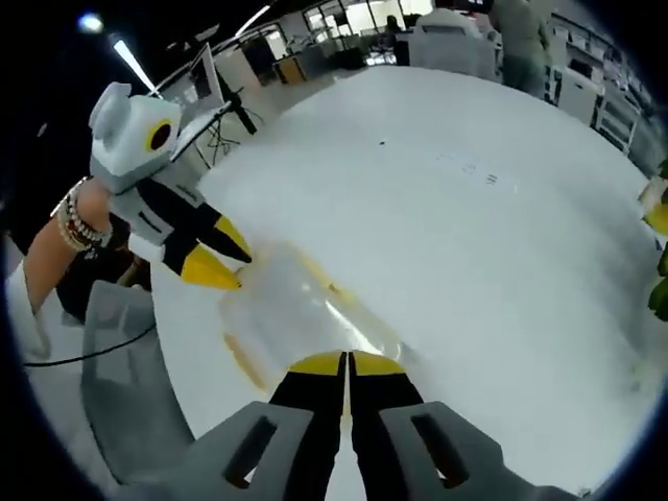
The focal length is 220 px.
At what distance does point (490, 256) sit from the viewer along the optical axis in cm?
22.0

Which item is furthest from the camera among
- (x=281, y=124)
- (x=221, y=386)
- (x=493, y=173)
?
(x=281, y=124)

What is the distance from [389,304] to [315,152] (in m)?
0.350

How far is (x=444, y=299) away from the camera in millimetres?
215

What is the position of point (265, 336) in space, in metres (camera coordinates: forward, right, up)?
(0.251, -0.096, -0.103)

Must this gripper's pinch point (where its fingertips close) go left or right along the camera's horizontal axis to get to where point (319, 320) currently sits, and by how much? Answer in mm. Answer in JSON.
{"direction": "left", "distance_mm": 37}

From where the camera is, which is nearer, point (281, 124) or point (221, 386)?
point (221, 386)

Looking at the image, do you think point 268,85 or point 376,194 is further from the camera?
point 268,85

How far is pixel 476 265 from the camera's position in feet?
0.723

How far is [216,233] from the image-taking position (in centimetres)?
17.8

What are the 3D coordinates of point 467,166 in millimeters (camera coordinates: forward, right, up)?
(297, 202, 142)

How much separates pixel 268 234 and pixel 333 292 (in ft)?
0.513

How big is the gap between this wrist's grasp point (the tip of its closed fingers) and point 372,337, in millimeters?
98

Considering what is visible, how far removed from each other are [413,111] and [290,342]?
53.7 cm

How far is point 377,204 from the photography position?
307mm

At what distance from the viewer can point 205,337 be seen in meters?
0.276

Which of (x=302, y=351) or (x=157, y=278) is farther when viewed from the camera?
(x=157, y=278)

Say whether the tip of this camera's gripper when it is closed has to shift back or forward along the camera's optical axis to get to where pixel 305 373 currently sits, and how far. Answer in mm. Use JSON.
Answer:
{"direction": "back", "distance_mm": 46}

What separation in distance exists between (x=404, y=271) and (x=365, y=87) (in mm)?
699

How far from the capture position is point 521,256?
0.205 metres

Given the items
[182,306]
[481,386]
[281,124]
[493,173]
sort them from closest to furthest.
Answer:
1. [481,386]
2. [493,173]
3. [182,306]
4. [281,124]

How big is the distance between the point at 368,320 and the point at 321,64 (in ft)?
18.502

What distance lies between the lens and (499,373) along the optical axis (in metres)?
0.156

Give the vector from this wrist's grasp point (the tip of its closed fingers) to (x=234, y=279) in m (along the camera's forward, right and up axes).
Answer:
(0.031, -0.096, 0.036)

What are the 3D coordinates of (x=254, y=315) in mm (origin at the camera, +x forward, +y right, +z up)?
(271, -117, -82)

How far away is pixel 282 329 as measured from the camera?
251 mm

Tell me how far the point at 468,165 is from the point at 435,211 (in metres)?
0.120
